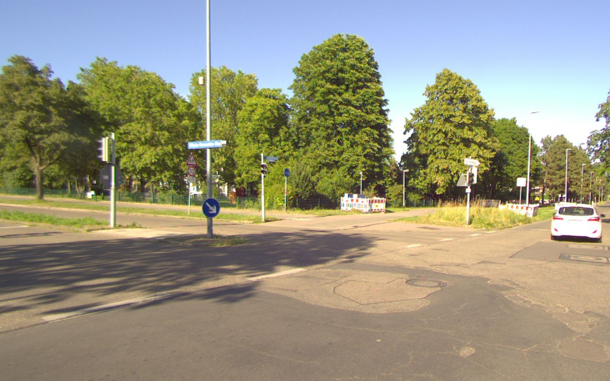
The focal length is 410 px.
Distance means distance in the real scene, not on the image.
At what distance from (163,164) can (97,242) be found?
2587 centimetres

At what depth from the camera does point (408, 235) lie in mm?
14141

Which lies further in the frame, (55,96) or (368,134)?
(368,134)

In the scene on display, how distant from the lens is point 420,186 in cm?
4812

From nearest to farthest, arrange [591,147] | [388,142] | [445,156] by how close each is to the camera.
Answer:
[591,147] < [388,142] < [445,156]

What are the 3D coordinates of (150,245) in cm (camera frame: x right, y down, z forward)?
(-375, 130, 1039)

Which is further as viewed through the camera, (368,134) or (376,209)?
(368,134)

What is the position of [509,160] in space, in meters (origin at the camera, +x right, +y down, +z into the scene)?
(32.52, -4.65, 62.35)

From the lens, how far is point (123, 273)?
7077 mm

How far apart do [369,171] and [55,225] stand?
33.2 m

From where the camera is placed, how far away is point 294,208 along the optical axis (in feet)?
90.5

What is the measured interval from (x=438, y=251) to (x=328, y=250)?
9.54ft

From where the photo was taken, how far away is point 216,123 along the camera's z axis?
57.9 metres

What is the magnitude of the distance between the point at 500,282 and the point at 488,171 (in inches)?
2486

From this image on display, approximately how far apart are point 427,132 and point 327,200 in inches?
1011

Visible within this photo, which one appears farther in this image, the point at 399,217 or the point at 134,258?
the point at 399,217

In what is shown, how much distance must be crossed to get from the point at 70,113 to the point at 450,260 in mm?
35394

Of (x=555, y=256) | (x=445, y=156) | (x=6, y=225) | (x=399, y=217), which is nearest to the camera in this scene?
(x=555, y=256)

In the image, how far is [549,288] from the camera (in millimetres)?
6346

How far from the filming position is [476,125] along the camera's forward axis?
175ft

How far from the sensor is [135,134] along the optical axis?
36.1 m

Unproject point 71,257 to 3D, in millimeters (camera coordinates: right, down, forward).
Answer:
(-4604, 1290, 8558)

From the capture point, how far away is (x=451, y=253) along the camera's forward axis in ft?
33.3
